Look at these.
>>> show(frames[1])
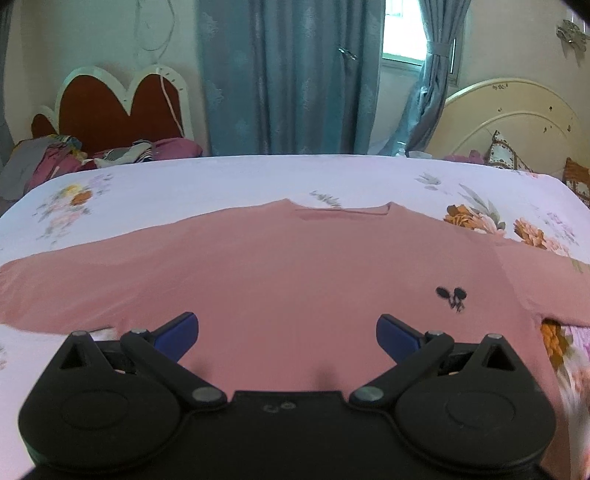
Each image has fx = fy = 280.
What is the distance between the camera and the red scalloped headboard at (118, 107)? 121.1 centimeters
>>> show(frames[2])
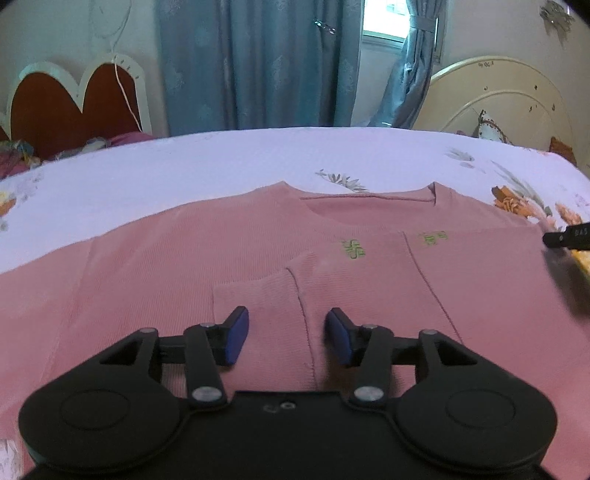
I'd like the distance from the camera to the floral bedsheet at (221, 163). 31.8 centimeters
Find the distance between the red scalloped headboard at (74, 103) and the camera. 94.0 centimeters
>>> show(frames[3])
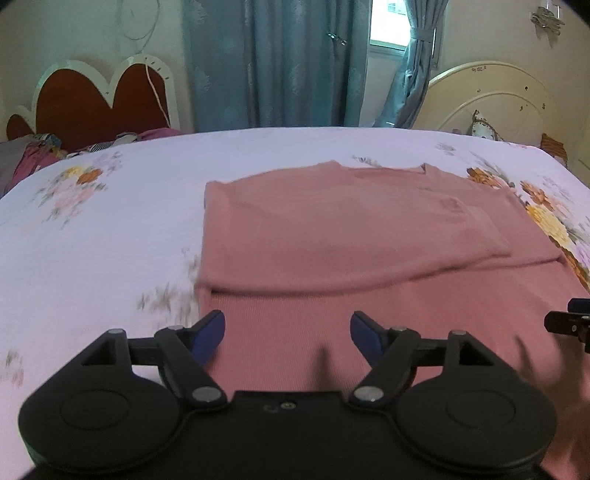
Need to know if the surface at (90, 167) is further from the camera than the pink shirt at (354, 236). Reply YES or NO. YES
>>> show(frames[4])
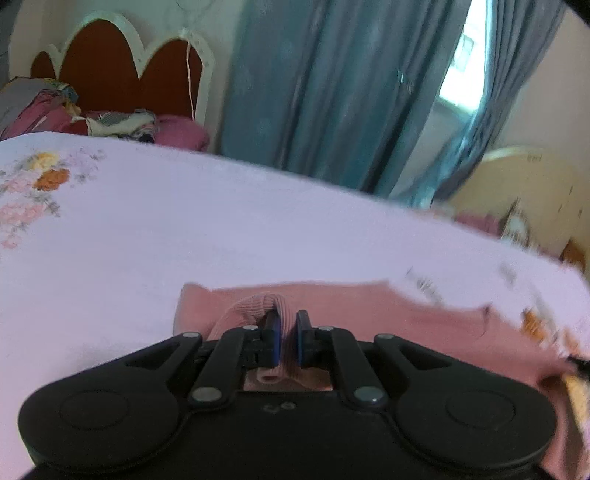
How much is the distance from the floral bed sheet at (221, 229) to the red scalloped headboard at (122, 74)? 133.0 centimeters
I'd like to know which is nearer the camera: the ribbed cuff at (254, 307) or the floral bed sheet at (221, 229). the ribbed cuff
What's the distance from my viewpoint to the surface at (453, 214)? 120.2 centimeters
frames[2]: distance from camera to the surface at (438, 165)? 32.9 centimeters
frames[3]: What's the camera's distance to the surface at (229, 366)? 17.3 centimeters
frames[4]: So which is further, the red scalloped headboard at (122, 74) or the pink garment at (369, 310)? the red scalloped headboard
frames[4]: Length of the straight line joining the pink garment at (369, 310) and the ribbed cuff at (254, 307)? 13.5 centimeters
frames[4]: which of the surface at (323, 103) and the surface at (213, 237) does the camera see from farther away the surface at (323, 103)
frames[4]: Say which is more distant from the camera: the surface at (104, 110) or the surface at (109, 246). the surface at (104, 110)
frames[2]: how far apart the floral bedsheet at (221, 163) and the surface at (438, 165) 29.1 centimeters
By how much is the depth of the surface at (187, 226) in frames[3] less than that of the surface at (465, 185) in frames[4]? 86.8 centimeters
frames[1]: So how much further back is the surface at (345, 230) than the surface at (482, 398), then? 32.2 centimeters
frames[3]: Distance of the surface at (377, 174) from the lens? 39.5 centimeters
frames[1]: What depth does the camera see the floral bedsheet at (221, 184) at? 48.3 centimeters
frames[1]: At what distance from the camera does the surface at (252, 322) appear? 26.1 centimeters
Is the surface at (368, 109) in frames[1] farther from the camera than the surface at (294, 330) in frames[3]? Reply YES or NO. YES
